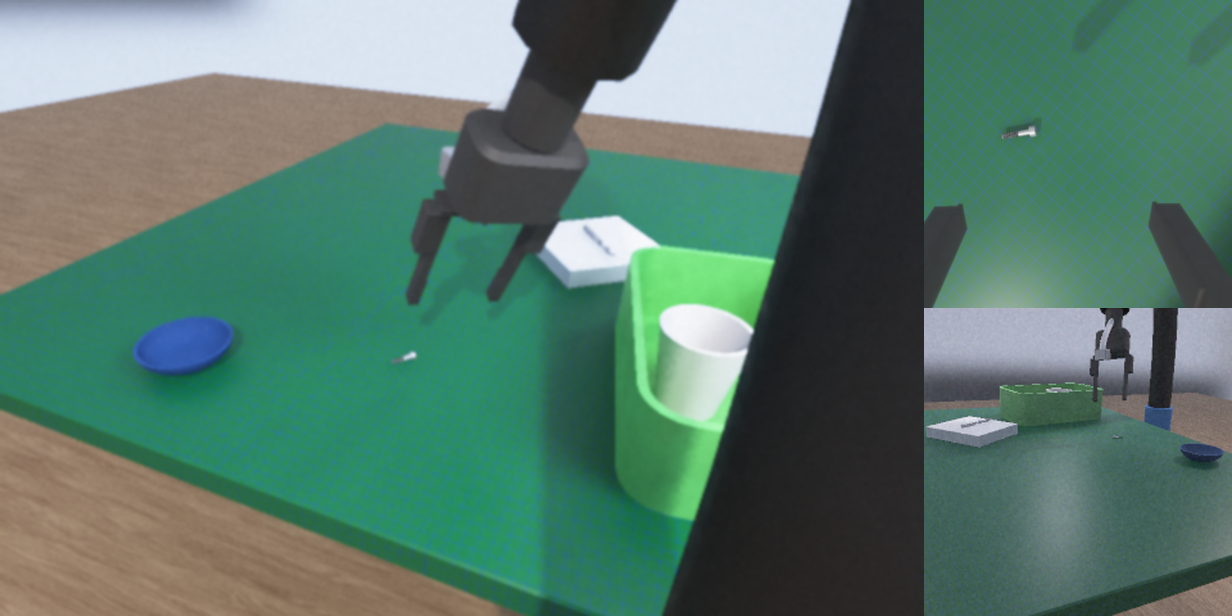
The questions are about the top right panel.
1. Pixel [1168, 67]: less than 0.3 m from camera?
yes
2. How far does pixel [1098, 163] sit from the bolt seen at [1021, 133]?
about 55 mm
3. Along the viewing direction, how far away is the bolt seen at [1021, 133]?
about 173 mm
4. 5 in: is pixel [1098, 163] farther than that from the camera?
yes
